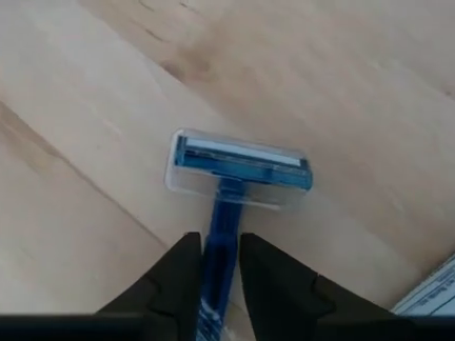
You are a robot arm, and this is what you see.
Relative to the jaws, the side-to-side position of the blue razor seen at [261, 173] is 0.010 metres right.
